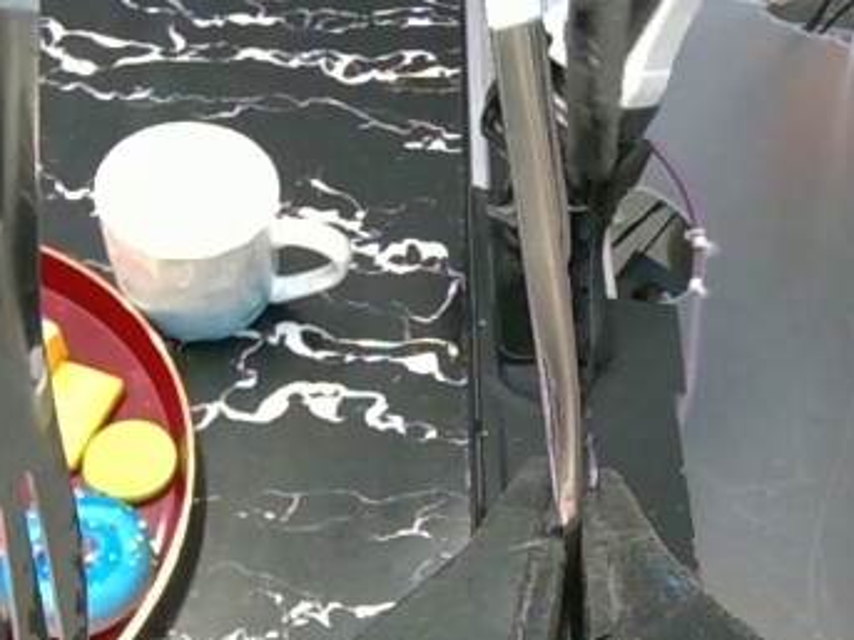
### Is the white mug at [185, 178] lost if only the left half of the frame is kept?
no

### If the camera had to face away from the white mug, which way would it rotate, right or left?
right

